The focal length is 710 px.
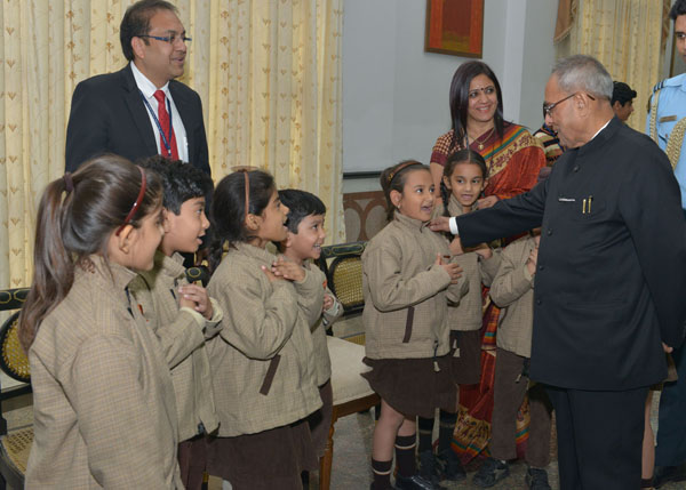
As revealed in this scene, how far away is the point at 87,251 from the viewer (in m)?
1.40

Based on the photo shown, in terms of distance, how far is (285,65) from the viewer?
4.60 m

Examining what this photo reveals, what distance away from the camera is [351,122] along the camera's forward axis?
5164mm

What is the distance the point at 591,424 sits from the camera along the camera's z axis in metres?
2.12

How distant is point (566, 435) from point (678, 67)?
7167mm

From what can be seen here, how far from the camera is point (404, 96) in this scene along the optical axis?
18.0ft

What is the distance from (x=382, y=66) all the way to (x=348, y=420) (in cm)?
277

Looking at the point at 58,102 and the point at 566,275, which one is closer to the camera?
the point at 566,275

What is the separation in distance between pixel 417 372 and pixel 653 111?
147 centimetres

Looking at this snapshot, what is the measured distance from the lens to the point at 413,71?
5.50 metres

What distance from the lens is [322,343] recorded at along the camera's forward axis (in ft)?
7.88

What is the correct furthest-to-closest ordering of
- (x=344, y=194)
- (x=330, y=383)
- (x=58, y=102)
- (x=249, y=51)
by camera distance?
(x=344, y=194)
(x=249, y=51)
(x=58, y=102)
(x=330, y=383)

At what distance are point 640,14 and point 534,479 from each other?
19.4ft

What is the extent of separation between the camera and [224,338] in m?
2.03

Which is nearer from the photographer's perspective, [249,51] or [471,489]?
[471,489]

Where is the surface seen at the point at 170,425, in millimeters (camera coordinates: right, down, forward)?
(-362, 380, 1496)

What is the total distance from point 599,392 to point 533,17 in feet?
16.5

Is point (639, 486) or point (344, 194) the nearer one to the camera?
point (639, 486)

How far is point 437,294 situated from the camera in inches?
102

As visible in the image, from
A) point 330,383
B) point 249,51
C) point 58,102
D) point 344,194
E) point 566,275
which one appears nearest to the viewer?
point 566,275

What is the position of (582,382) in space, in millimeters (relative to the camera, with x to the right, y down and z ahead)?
(704, 403, 2090)

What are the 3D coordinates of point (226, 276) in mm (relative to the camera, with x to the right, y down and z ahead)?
(-337, 93, 2066)

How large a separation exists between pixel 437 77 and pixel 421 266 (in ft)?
11.1
